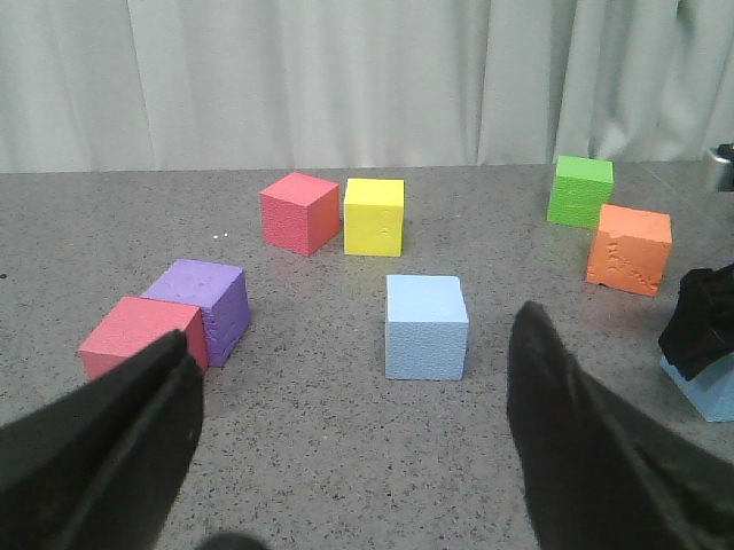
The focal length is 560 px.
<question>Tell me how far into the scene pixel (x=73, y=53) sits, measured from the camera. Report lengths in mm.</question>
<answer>680</answer>
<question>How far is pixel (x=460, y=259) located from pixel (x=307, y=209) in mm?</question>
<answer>167</answer>
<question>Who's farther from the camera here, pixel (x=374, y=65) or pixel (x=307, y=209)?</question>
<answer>pixel (x=374, y=65)</answer>
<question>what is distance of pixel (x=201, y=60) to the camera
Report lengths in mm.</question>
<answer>695</answer>
